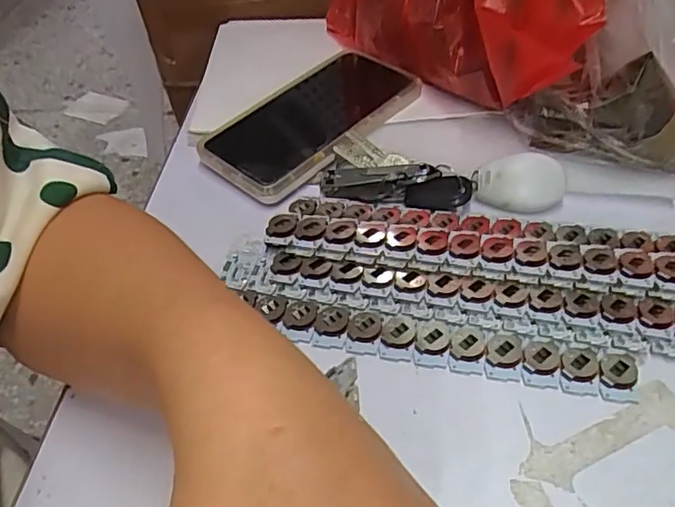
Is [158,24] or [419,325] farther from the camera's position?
[158,24]

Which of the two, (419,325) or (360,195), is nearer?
(419,325)

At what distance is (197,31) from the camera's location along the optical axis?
2.046 ft

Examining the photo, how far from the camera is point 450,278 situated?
312mm

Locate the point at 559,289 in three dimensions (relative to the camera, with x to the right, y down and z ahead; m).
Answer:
(0.118, 0.019, 0.303)

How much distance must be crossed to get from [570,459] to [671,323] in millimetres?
92

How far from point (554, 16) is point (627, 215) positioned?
130 millimetres

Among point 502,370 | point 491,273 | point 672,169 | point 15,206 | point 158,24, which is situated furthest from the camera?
point 158,24

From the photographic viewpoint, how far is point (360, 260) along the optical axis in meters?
0.325

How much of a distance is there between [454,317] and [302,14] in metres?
0.413

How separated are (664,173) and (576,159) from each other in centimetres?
5.3

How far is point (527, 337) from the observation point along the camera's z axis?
0.962ft

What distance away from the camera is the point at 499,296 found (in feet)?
0.995

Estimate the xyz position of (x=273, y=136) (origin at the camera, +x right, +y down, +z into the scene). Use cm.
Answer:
(-7.7, -14.0, 67.9)

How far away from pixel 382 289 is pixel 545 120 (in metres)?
0.162

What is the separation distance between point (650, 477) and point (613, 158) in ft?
0.656

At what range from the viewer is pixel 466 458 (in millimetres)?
256

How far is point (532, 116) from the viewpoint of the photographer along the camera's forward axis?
1.228 ft

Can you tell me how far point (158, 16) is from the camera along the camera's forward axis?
1.991 ft

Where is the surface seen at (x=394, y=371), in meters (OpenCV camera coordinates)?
(0.029, 0.060, 0.290)

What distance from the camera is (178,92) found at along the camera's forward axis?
0.666 metres

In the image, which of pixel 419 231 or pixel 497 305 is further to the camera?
pixel 419 231

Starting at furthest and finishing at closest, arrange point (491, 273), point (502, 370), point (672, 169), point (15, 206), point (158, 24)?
point (158, 24) > point (672, 169) > point (491, 273) > point (502, 370) > point (15, 206)
